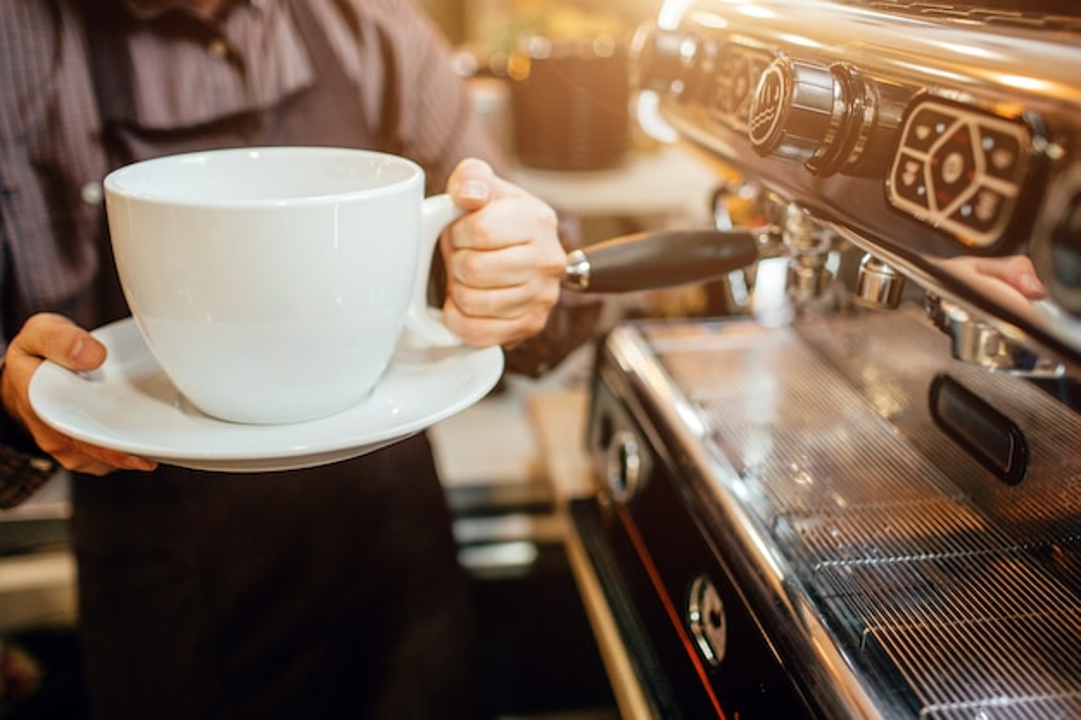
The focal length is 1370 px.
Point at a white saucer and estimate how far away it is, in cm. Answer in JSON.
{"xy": [233, 446], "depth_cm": 67.6}
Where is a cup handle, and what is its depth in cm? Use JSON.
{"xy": [418, 303], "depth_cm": 79.3}
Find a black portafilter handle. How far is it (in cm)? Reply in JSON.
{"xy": [658, 259], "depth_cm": 81.4}
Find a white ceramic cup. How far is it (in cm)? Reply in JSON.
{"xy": [275, 271], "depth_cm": 66.6}
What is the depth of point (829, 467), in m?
0.801
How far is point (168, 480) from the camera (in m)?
0.929
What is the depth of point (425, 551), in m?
1.007
